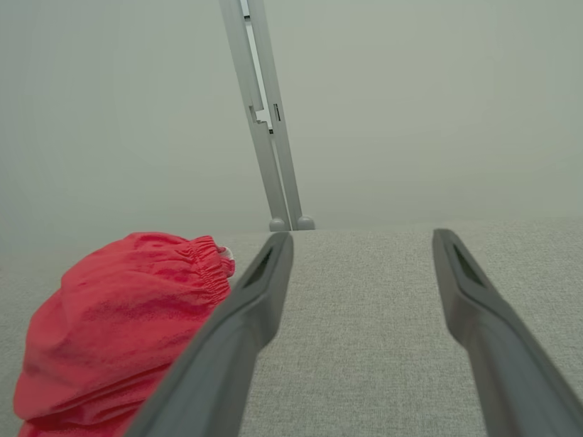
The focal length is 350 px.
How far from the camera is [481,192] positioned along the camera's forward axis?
2.357ft

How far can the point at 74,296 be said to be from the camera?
0.24 metres

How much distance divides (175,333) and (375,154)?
1.942 feet

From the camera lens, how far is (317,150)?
2.515ft

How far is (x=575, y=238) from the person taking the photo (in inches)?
13.92

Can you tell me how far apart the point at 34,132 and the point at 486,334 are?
105.4cm

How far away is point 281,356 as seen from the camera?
28.5 cm

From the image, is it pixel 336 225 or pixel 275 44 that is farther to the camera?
pixel 336 225

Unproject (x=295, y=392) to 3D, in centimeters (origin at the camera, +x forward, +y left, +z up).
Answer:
(25.3, -0.4, -12.4)

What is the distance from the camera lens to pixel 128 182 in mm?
898

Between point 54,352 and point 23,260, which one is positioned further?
point 23,260

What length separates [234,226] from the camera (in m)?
0.90

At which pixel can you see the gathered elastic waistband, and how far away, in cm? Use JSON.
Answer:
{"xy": [207, 257], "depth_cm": 29.0}

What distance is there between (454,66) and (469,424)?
633 mm

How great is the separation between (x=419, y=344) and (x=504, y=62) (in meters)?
0.60

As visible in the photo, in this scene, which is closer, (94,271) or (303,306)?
(94,271)

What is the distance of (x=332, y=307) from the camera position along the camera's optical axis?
325mm

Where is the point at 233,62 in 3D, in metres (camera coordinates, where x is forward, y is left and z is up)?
(0.729, 0.115, 0.316)
